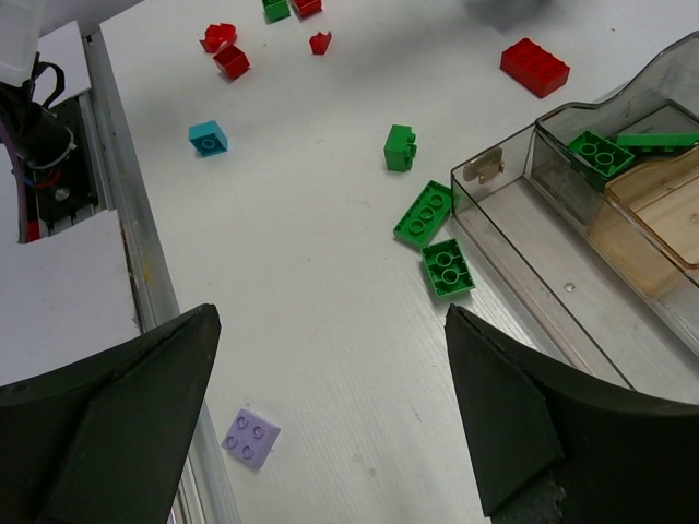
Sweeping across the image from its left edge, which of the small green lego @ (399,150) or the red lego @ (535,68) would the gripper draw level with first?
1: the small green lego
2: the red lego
1: the small green lego
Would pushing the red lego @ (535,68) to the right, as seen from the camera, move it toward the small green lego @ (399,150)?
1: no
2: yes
1: no
